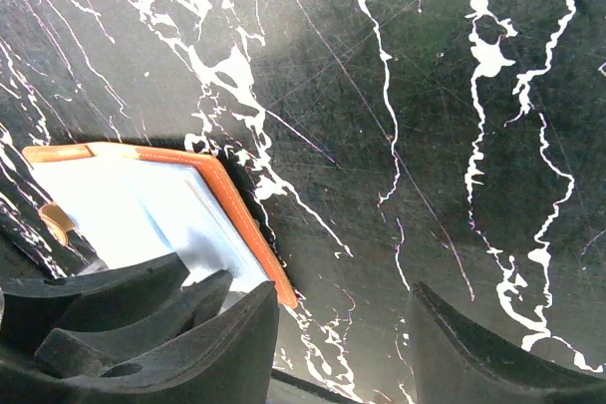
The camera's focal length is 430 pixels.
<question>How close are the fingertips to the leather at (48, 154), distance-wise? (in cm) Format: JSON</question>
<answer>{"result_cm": 21.2}</answer>
